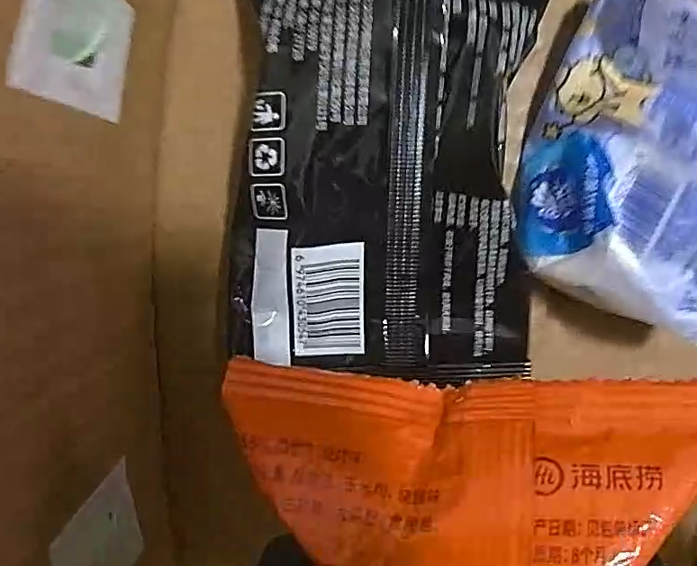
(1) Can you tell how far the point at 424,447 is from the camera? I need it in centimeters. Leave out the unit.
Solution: 7.7
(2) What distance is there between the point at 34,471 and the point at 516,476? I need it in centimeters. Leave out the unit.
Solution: 10.1
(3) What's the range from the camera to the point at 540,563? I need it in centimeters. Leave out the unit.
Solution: 6.5
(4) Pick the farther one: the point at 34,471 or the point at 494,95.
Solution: point at 494,95
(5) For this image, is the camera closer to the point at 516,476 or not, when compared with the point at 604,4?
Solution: yes
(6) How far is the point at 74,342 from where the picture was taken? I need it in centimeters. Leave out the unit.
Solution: 12.7
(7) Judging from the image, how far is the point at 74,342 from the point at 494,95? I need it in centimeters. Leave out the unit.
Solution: 12.9
